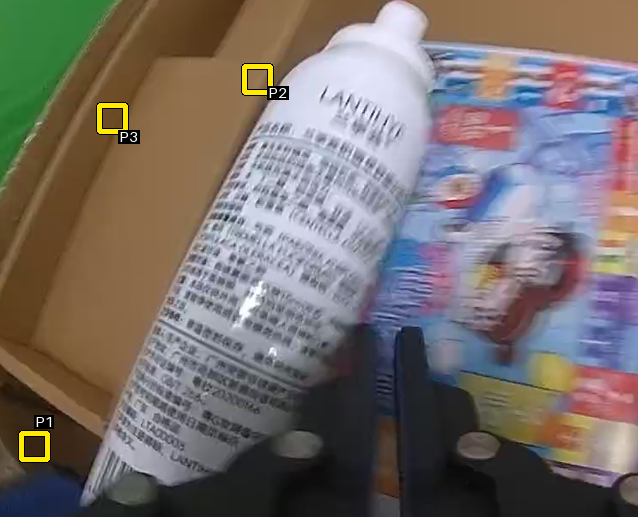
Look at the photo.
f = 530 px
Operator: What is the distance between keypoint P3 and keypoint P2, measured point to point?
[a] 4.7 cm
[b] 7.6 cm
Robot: [b]
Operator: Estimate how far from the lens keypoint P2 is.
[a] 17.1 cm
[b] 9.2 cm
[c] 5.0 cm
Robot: [a]
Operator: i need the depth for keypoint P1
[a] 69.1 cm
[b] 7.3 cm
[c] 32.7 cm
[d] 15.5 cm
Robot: [d]
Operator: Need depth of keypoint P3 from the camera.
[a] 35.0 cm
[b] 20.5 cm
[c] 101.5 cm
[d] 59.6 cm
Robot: [b]
